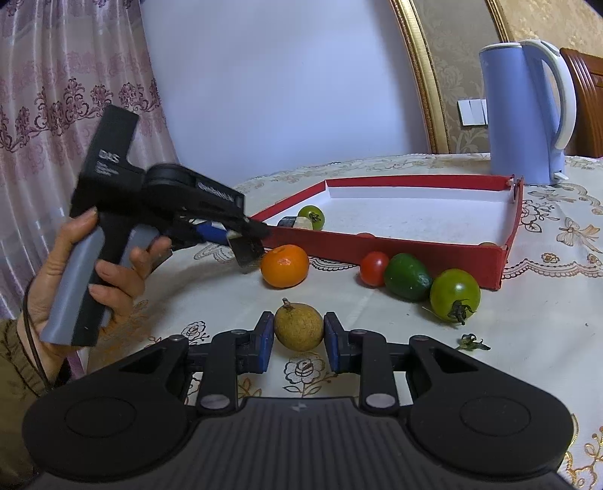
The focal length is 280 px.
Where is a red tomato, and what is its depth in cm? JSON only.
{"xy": [373, 264], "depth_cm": 21.6}
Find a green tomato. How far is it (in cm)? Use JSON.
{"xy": [312, 213], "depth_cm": 33.8}
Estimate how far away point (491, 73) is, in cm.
29.7
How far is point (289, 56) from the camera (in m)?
0.945
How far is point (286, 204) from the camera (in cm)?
42.4
